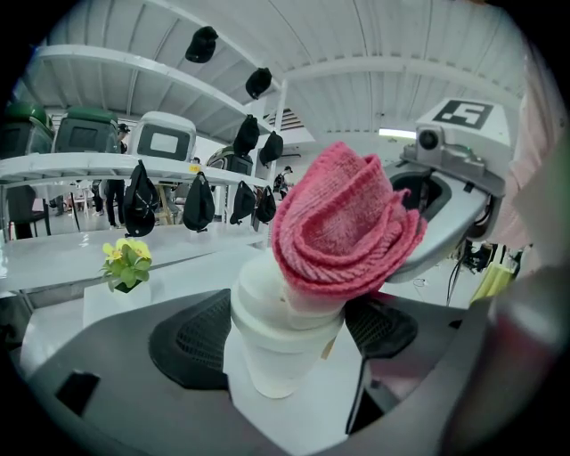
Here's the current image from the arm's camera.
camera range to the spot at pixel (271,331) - 0.05 m.
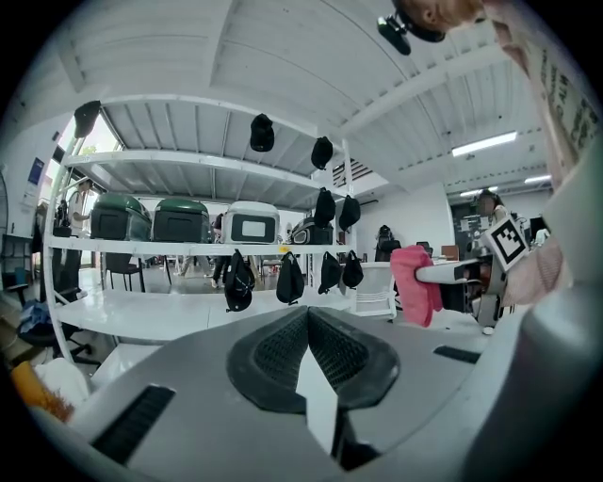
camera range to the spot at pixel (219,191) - 0.95 m.
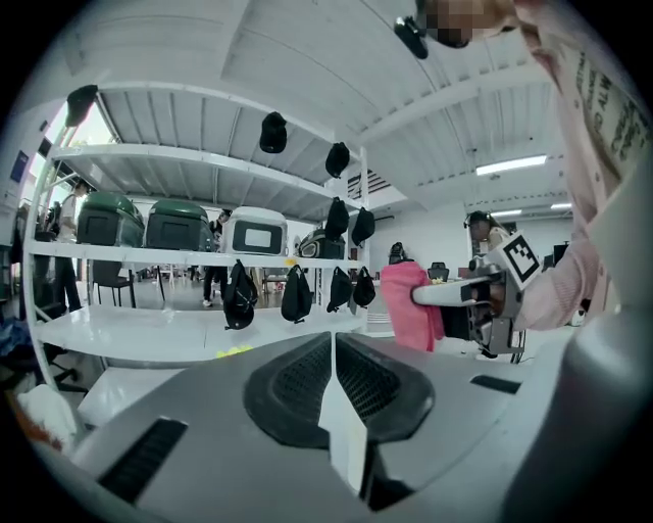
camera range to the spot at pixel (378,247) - 4.85 m.
